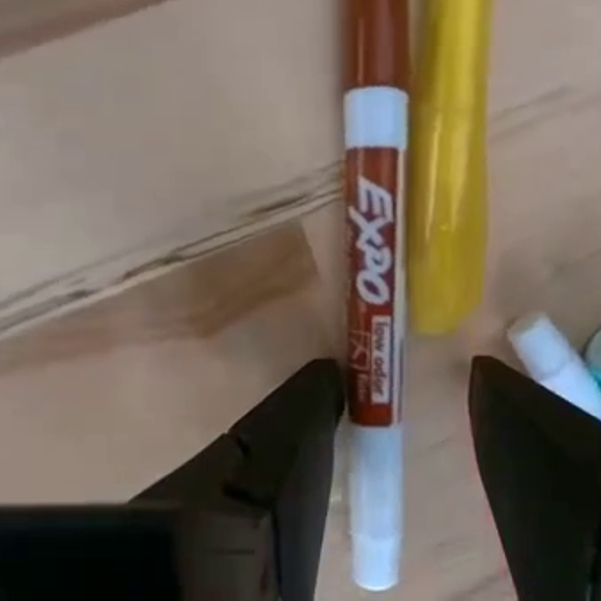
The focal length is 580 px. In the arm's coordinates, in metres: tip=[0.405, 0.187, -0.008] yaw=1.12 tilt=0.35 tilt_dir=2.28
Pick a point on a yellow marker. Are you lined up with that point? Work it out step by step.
Yellow marker: pixel (450, 139)
Where the gripper would land: (401, 381)
Error right in the image ≈ 0.005 m
Error up in the image ≈ 0.044 m
Image right, in the arm's axes = (cos(yaw), sin(yaw)) = (cos(1.12), sin(1.12)) = (0.436, 0.900)
Image up, in the arm's axes = (-sin(yaw), cos(yaw)) = (-0.900, 0.436)
Move = error right * image right + error up * image up = 0.005 * (0.436, 0.900) + 0.044 * (-0.900, 0.436) = (-0.037, 0.024) m
Target = tip + move = (0.405, 0.187) + (-0.037, 0.024) = (0.368, 0.211) m
Distance to move = sqrt((-0.037)^2 + 0.024^2) = 0.044 m
Lined up (within 0.02 m)? 0.044 >= 0.02, so no
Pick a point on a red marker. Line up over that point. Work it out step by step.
Red marker: pixel (370, 281)
Where the gripper would land: (401, 381)
Error right in the image ≈ -0.008 m
Error up in the image ≈ 0.019 m
Image right, in the arm's axes = (cos(yaw), sin(yaw)) = (cos(1.12), sin(1.12)) = (0.436, 0.900)
Image up, in the arm's axes = (-sin(yaw), cos(yaw)) = (-0.900, 0.436)
Move = error right * image right + error up * image up = -0.008 * (0.436, 0.900) + 0.019 * (-0.900, 0.436) = (-0.021, 0.001) m
Target = tip + move = (0.405, 0.187) + (-0.021, 0.001) = (0.384, 0.188) m
Distance to move = sqrt((-0.021)^2 + 0.001^2) = 0.021 m
Already lined up (within 0.02 m)? 0.021 >= 0.02, so no
